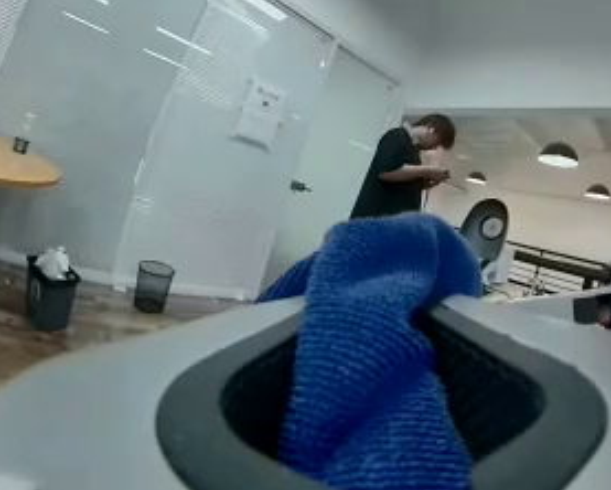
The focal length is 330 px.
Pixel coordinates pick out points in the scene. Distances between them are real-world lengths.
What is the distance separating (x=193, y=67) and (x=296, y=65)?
86.1 centimetres

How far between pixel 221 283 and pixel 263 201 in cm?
72.9

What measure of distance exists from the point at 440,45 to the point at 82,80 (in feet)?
10.668

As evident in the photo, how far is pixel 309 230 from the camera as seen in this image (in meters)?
3.109

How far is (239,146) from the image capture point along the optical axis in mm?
2486

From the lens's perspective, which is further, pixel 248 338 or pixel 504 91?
pixel 504 91

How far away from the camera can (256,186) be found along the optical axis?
2675 mm

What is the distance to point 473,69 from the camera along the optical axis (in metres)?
2.563

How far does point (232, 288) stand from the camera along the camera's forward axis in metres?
2.851

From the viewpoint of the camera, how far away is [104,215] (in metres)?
2.156

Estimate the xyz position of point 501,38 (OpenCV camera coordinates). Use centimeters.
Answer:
(178.8, -181.6, 229.4)

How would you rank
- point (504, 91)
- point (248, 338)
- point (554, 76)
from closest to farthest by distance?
point (248, 338)
point (554, 76)
point (504, 91)

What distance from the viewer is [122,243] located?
2.279 m

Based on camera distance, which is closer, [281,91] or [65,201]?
[65,201]

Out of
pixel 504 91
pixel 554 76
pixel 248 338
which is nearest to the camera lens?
pixel 248 338

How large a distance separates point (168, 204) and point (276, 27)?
157.5 cm

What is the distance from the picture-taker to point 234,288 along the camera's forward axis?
9.398 ft

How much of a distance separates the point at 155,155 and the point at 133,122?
0.865 ft

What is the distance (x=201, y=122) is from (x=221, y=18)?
77.5cm

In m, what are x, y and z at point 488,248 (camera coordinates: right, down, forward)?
(1.099, 0.072, 1.890)

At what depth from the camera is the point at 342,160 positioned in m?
3.059

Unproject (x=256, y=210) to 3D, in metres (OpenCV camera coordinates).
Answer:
(-0.392, -0.265, 2.743)

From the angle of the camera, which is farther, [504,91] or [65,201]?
[504,91]
